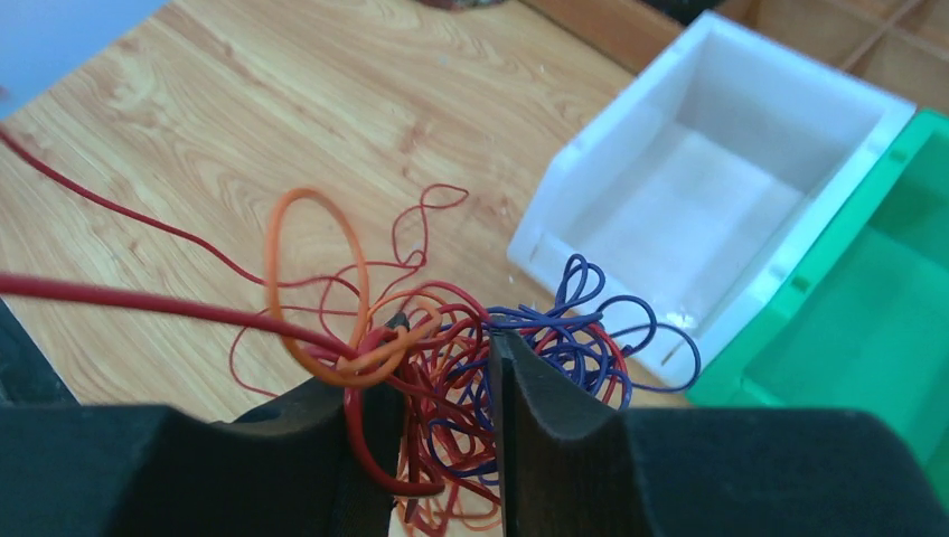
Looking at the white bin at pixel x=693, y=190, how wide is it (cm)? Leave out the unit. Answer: 12.1
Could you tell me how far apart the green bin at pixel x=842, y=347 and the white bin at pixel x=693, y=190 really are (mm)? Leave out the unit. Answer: 125
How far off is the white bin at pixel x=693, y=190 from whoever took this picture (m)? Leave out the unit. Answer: 0.320
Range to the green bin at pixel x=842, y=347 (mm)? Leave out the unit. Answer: 269
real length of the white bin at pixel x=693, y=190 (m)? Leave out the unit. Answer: 0.169
